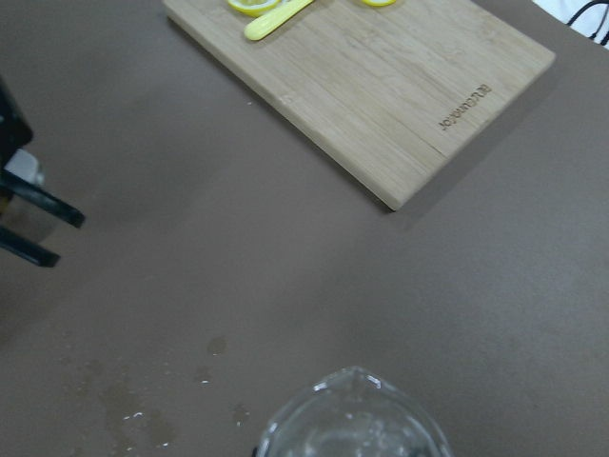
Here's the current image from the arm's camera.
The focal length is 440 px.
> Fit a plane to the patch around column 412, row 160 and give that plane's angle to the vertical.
88 deg
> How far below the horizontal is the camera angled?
66 deg
